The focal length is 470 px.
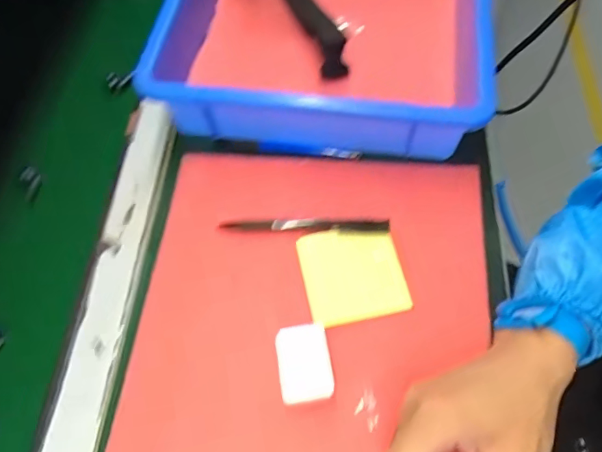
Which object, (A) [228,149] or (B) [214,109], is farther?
(A) [228,149]

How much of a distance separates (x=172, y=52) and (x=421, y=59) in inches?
12.60

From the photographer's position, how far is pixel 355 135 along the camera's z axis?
0.408 meters

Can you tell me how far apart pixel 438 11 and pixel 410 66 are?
72 mm

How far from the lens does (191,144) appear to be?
0.446m

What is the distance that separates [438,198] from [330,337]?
15.5cm

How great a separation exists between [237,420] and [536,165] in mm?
704

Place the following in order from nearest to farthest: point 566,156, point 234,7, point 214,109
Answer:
point 214,109 < point 234,7 < point 566,156

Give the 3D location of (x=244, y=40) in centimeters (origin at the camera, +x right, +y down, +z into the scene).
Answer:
(-6.4, -21.0, 53.6)

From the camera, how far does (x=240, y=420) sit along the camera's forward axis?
34.6cm

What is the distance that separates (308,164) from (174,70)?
0.288 meters

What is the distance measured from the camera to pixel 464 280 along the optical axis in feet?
1.218

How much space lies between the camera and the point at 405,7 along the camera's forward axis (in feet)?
1.870

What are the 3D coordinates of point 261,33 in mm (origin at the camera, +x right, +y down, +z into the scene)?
(-45, -222, 547)

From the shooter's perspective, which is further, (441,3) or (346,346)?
(441,3)

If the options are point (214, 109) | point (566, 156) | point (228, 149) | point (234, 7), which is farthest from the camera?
point (566, 156)

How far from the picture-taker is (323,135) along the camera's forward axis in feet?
1.359

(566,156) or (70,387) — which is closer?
(70,387)

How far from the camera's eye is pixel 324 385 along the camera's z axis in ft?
1.056

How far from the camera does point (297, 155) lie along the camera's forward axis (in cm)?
43.2

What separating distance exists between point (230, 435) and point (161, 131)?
0.284 m

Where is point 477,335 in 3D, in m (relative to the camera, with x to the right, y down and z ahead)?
(0.128, 0.079, 0.341)

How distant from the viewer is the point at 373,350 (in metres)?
0.346
